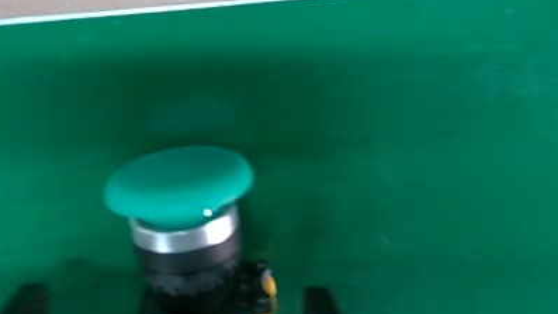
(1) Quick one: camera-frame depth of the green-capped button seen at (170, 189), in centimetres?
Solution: About 14.2 cm.
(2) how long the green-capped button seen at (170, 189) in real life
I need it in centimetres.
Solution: Roughly 3.9 cm at its longest.
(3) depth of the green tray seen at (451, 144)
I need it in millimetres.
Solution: About 153 mm from the camera.
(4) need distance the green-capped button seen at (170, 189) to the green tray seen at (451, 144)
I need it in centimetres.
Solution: 8.0 cm
